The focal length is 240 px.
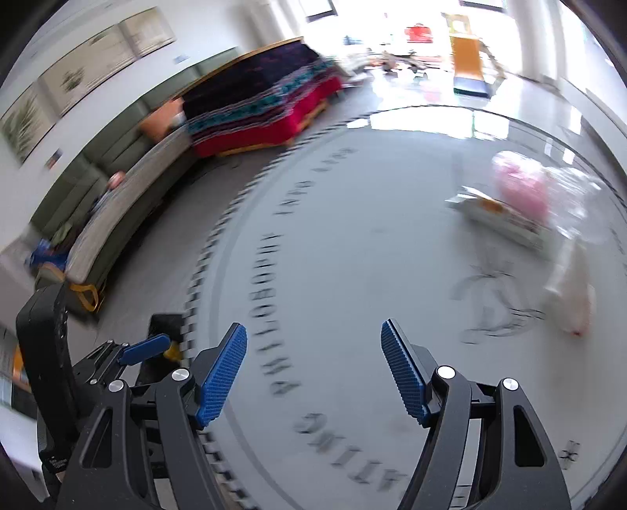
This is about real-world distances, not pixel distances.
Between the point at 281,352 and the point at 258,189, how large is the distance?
0.299m

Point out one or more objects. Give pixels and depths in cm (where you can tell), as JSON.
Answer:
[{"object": "flat paper box", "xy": [498, 220], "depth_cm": 20.5}, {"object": "clear plastic bag", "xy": [521, 192]}, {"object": "green sofa", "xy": [118, 188], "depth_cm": 119.6}]

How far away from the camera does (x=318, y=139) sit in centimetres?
45.9

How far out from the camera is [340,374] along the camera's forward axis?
194 mm

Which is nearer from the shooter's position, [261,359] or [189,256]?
[261,359]

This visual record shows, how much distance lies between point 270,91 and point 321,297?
1.280 m

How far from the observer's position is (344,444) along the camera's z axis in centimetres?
15.5

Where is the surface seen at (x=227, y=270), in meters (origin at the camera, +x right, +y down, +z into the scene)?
(-0.118, 0.008, 0.314)

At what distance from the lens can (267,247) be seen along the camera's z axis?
315 millimetres

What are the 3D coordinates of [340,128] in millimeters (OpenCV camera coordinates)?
(56, -295, 462)

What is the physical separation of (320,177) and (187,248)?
3.434 ft

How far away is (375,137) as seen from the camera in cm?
39.8

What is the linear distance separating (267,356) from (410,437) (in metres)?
0.155

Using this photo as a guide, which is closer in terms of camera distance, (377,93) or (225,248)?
(225,248)

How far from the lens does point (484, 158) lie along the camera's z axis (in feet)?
0.938

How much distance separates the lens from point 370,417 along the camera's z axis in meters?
0.163

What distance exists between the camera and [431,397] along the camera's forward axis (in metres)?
0.065

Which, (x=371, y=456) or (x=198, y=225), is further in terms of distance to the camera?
(x=198, y=225)
